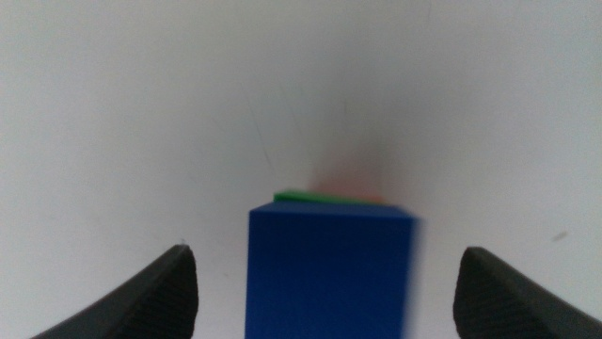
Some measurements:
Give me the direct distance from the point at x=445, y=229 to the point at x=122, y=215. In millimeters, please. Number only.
208
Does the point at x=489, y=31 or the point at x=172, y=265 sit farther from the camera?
point at x=489, y=31
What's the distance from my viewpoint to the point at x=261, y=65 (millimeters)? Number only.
277
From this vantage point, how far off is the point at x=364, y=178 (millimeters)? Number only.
272
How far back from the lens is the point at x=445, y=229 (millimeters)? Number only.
267
